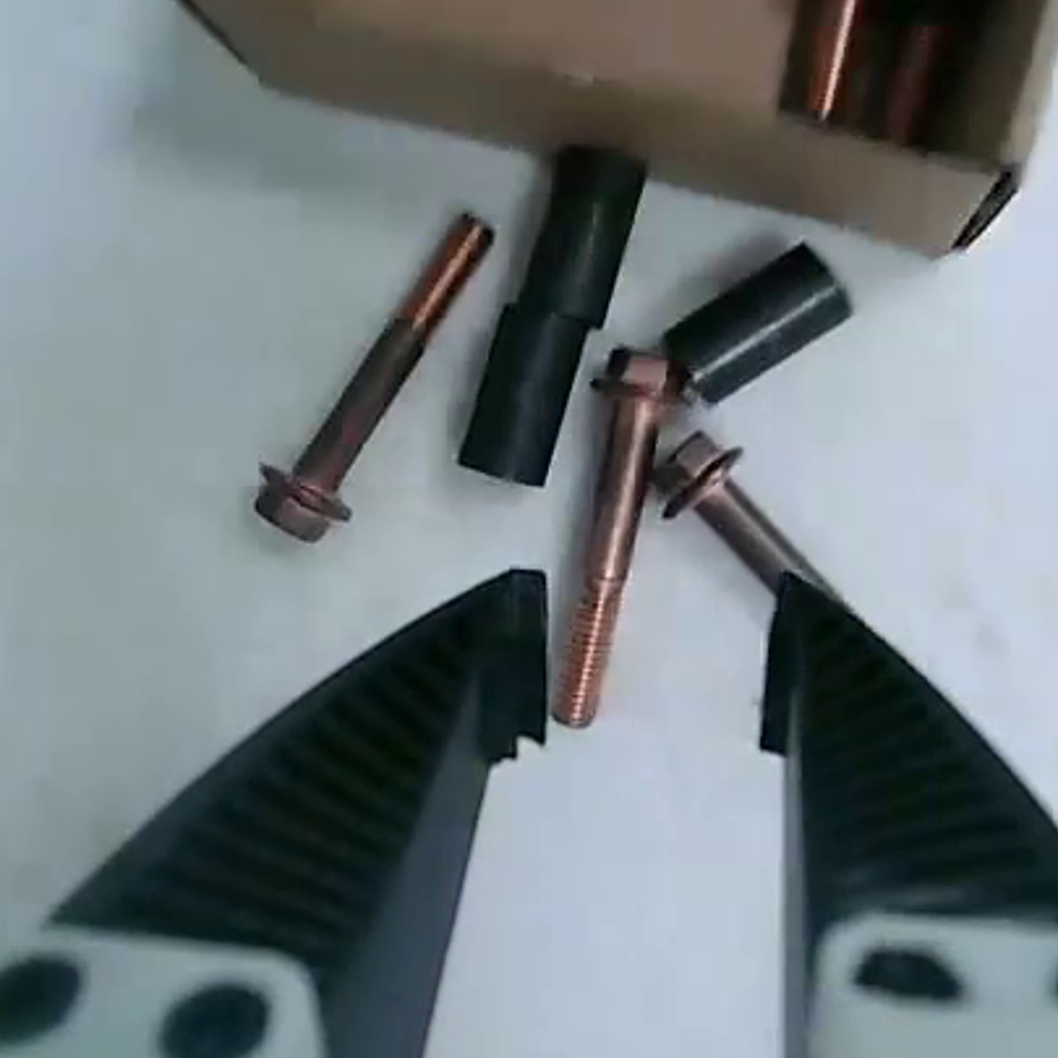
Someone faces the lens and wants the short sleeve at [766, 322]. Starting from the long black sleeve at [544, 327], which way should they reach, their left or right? Left.
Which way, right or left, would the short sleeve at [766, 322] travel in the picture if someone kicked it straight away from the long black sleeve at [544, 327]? Right.
